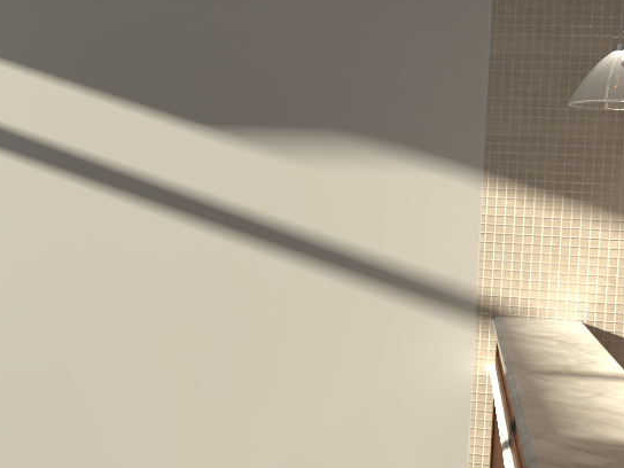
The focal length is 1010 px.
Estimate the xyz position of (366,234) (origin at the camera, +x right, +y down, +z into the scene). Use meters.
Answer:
(0.21, 0.00, 3.91)

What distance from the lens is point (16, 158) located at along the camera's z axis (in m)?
4.10

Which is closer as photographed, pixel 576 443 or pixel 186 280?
pixel 576 443

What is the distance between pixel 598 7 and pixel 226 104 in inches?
55.6

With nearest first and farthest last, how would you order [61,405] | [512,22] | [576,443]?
[576,443] < [512,22] < [61,405]

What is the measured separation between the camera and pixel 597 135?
3.78 metres

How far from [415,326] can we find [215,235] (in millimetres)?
853

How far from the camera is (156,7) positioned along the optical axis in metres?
3.99

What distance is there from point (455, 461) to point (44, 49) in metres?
2.30

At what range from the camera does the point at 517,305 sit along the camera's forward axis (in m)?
3.85

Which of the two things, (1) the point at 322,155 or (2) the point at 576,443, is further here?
(1) the point at 322,155

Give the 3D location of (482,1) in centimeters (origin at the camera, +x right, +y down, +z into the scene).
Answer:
(63, -86, 381)

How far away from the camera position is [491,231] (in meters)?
3.85

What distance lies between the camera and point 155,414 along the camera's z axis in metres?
4.07

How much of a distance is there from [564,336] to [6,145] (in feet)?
7.59

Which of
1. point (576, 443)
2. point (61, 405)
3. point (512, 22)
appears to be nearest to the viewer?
point (576, 443)

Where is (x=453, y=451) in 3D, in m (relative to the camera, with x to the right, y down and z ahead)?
(0.53, 0.82, 3.91)

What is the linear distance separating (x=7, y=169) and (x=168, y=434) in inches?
50.3

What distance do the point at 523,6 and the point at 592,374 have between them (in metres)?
1.60

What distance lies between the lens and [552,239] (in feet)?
12.5

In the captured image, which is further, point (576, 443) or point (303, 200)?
point (303, 200)

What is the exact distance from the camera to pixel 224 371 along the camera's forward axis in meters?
4.02

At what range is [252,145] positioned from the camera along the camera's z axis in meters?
3.96
